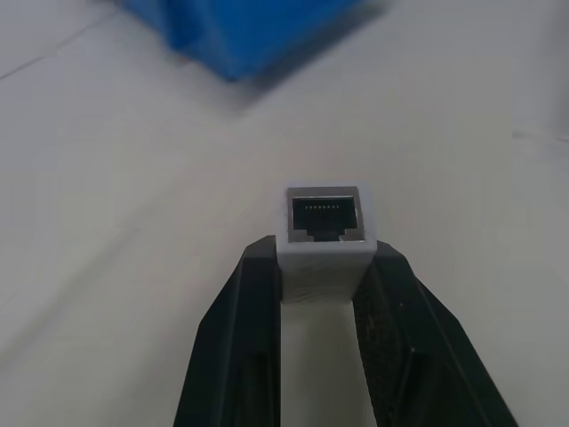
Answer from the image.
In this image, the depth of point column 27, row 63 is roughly 7.5 in.
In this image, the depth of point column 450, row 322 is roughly 2.6 in.
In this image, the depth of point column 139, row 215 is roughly 5.4 in.
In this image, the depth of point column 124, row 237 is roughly 5.2 in.
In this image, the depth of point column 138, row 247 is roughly 5.1 in.
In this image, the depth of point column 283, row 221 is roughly 3.0 in.
